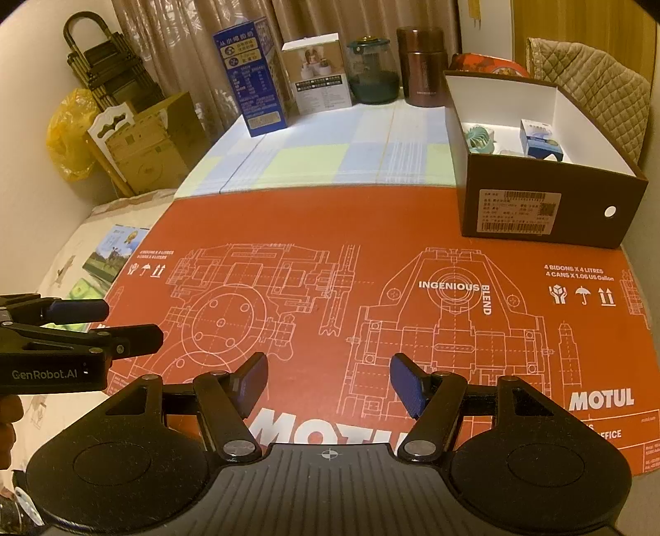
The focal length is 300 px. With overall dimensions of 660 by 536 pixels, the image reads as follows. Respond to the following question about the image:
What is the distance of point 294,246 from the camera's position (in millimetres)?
406

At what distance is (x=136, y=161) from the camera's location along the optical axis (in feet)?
3.786

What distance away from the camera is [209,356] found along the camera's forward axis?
327 mm

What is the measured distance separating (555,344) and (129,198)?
166.7cm

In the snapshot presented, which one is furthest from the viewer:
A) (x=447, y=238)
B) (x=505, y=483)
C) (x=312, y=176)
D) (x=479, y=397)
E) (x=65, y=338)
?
(x=312, y=176)

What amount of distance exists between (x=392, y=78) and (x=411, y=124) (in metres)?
0.169

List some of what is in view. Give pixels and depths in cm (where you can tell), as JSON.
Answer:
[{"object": "white box", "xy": [317, 74], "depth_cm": 59.6}, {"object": "red tin", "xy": [486, 64], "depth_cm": 48.9}, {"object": "yellow bag", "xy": [68, 132]}, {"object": "small blue box", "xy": [540, 138], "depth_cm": 38.9}, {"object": "brown flask", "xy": [423, 66], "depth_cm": 52.5}, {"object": "green glass jar", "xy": [371, 70]}]

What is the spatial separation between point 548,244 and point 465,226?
118mm

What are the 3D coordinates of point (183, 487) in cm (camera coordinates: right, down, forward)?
(-2.6, 3.6, 4.3)

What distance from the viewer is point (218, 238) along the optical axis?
455mm

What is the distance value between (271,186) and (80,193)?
1.565 meters

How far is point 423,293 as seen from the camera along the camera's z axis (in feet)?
1.049

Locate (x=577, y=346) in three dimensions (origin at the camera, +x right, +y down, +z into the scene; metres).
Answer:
(0.255, 0.062, 0.235)

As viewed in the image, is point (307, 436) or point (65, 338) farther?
point (307, 436)

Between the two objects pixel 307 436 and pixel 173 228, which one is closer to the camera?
pixel 307 436

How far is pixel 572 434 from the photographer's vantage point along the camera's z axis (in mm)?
49

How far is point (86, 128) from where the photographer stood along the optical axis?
1022 mm

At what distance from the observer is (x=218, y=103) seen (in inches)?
63.09
